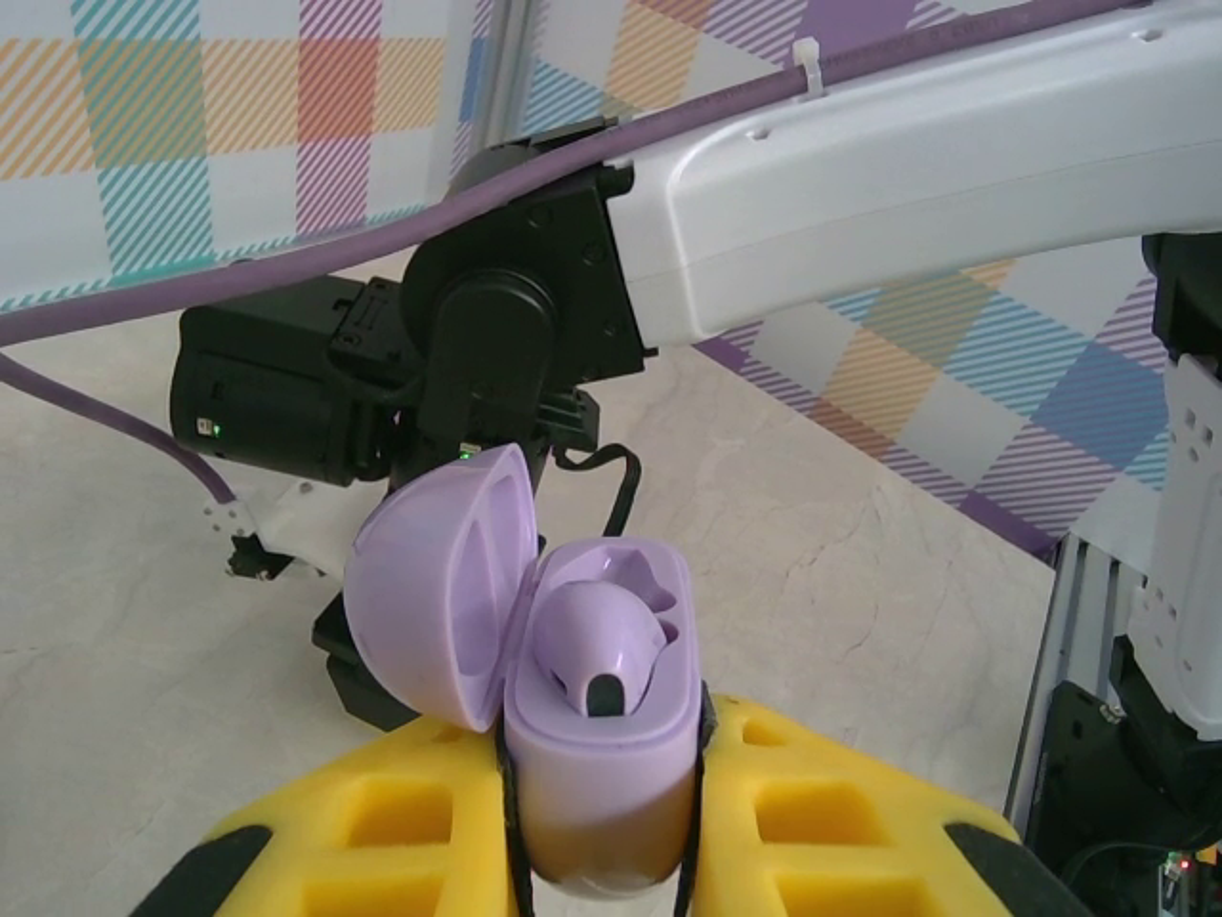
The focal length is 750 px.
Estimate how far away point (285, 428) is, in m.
0.25
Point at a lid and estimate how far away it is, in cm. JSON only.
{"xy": [443, 554], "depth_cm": 7.0}
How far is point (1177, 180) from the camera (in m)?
0.19
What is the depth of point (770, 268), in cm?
20.8
